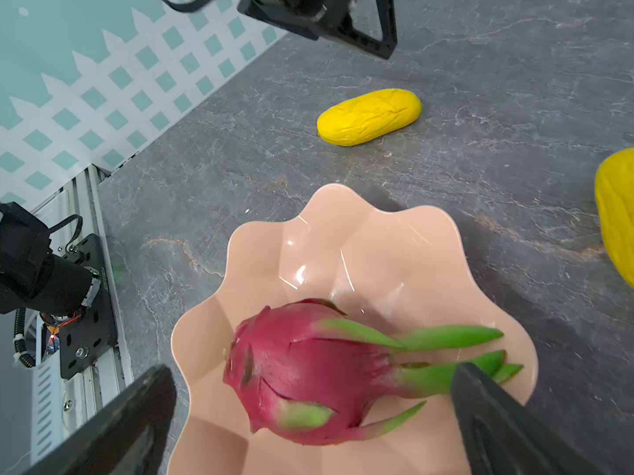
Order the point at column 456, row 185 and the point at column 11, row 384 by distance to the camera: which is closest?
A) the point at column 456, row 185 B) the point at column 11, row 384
A
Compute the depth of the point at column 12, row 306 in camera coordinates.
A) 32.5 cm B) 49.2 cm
A
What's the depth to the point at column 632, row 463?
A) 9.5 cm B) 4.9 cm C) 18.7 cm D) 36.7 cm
C
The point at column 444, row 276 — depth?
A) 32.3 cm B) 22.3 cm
B
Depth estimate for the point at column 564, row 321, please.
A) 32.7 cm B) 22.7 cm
B
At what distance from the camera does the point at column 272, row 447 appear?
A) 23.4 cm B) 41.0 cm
A
